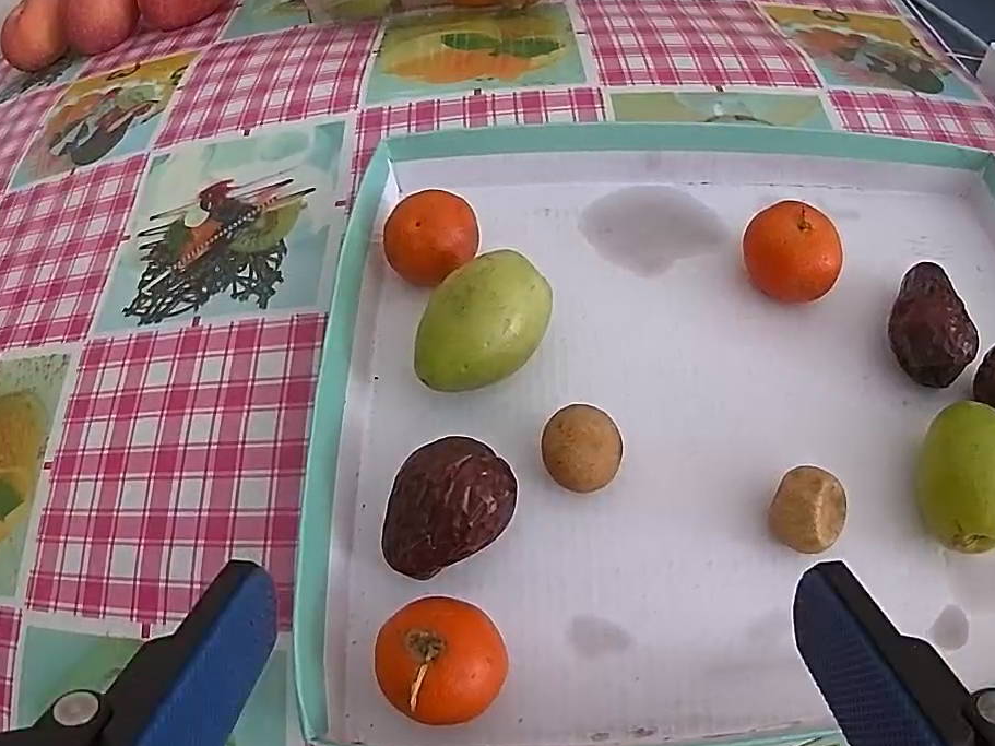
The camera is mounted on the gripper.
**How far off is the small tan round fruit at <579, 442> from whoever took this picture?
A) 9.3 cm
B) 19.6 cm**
B

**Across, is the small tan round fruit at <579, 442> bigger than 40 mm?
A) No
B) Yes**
A

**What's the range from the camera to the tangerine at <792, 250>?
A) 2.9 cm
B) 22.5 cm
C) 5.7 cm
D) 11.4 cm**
B

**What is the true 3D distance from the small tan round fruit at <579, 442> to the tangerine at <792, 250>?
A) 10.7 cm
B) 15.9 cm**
A

